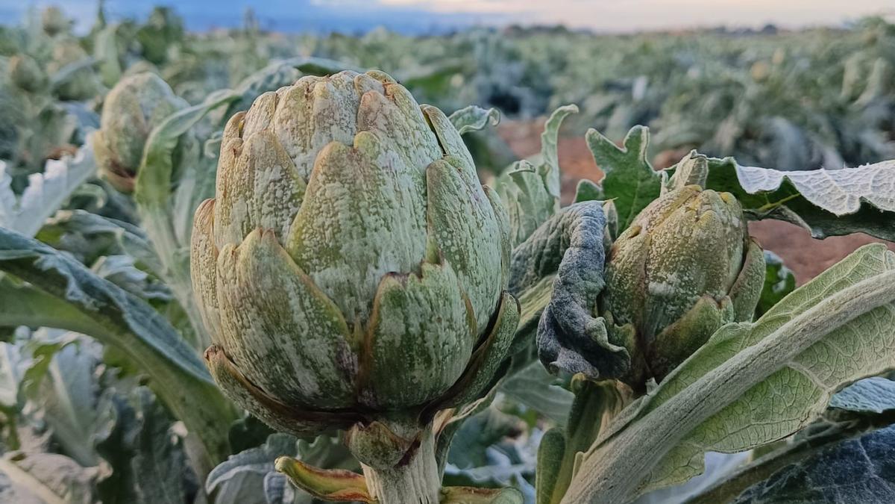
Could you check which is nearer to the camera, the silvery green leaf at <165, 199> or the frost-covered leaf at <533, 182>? the frost-covered leaf
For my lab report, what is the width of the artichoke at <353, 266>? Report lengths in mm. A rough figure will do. 88 millimetres
